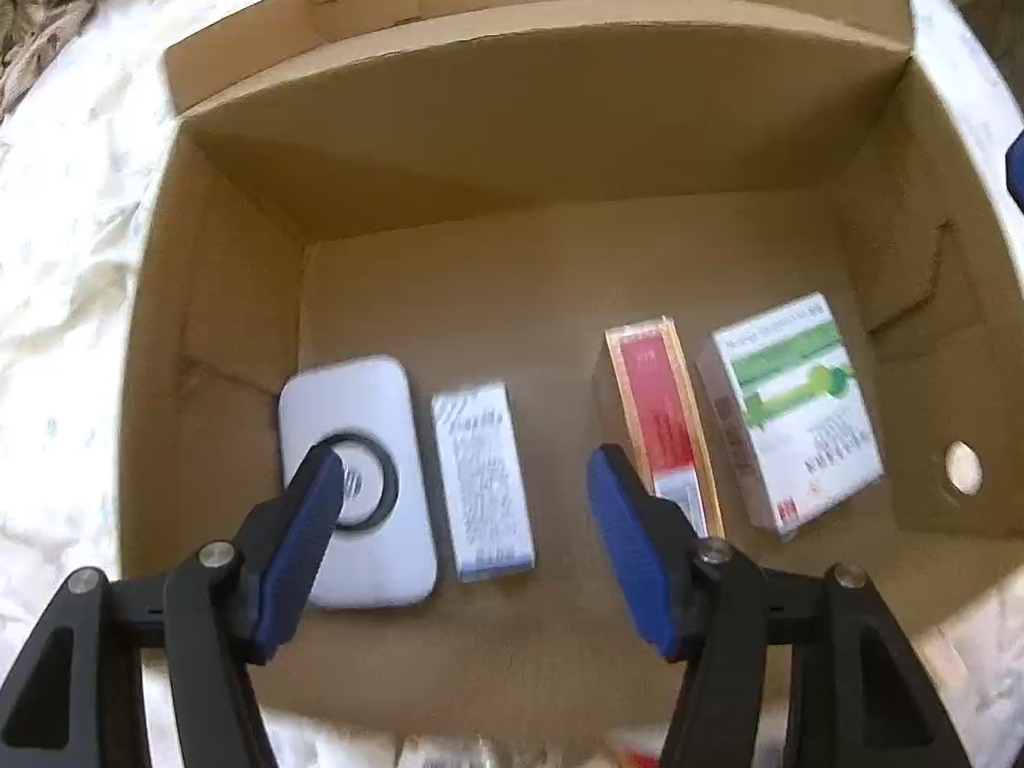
The real-world width of the small white printed carton at 484,482 is close to three centimetres.
Looking through the camera, the small white printed carton at 484,482 is about seventeen centimetres away.
